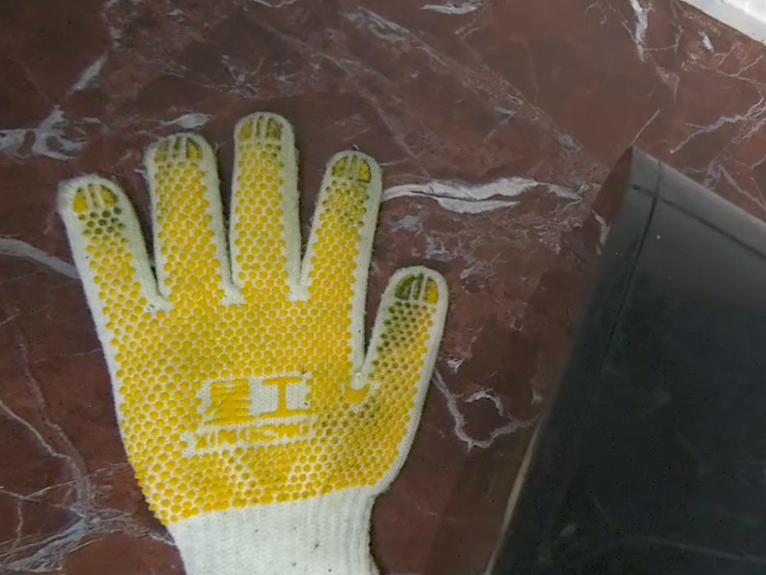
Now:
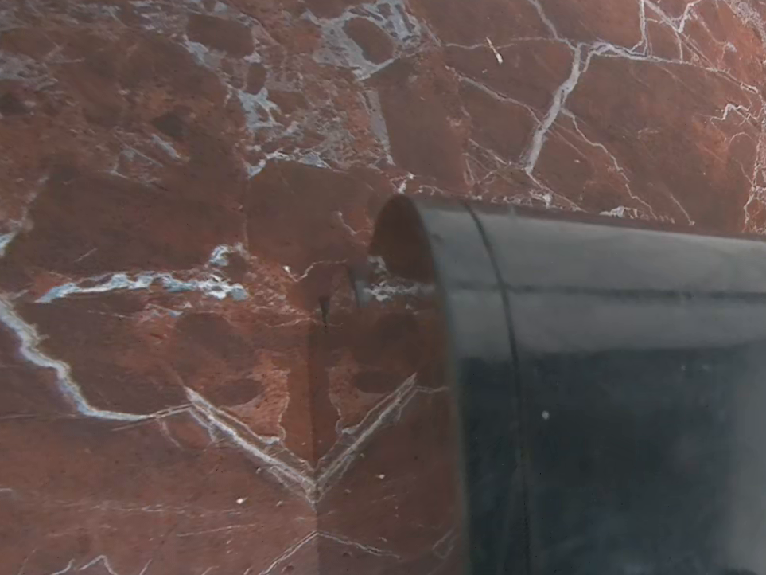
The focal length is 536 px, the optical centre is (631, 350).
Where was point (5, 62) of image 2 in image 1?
[475, 264]
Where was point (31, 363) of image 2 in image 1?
[457, 438]
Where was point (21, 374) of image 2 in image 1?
[452, 444]
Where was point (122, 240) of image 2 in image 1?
[510, 367]
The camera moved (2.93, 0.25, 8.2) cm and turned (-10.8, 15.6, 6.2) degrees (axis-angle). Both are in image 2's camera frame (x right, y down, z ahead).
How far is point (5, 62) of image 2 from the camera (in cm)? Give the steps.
In image 1: (475, 264)
Lens distortion: small, but non-square pixels can throw off triangulation
Estimated depth ≈ 17.1 cm
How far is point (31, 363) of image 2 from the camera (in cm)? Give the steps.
In image 1: (457, 438)
Lens distortion: small
Corrected for the turn = (457, 438) rotated by (10.8, -15.6, -6.2) degrees = (287, 370)
Disparity in x = 287 - 31 = 256 px
Pixels from centre = 287 - 631 = -344 px
Depth = (focal length * move right - pixels from centre * move ahead) / disparity = (536 * 2.93 - (-344) * 8.2) / 256 = (1570.48 - (-2820.8)) / 256 = 4391.28 / 256 = 17.2 cm
